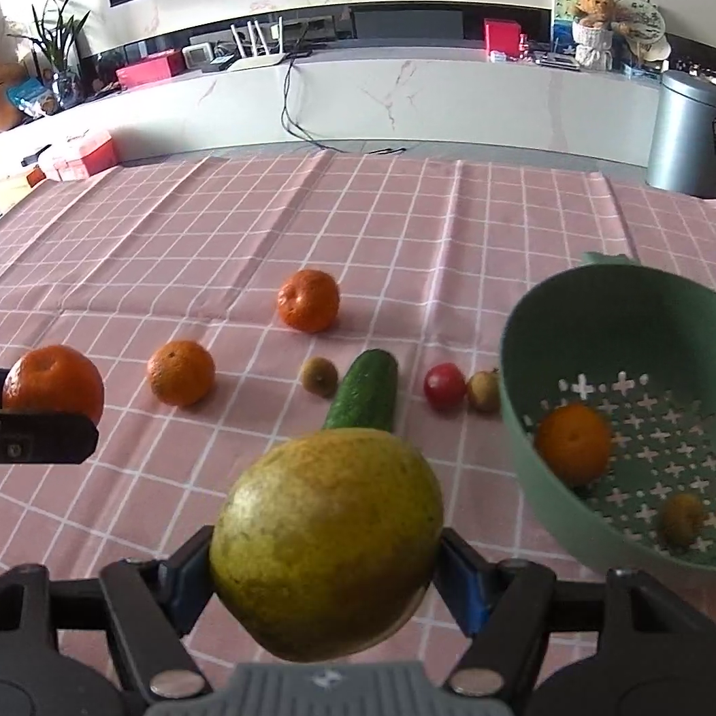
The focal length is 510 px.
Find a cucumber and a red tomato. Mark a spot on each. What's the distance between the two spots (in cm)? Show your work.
Cucumber: at (364, 401), depth ≈ 28.6 cm
Red tomato: at (444, 385), depth ≈ 30.4 cm
Difference in the image plane ≈ 5.1 cm
Depth difference = 30.4 − 28.6 = 1.8 cm
Distance = √(difference in the image plane² + depth difference²) = √(5.1² + 1.8²) = 5.4 cm
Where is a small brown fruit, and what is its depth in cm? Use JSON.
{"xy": [319, 376], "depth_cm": 32.4}
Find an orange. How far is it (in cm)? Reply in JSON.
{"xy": [50, 379], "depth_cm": 17.1}
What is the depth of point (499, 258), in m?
0.414
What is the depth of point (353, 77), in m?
1.438
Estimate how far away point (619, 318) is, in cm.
28.3
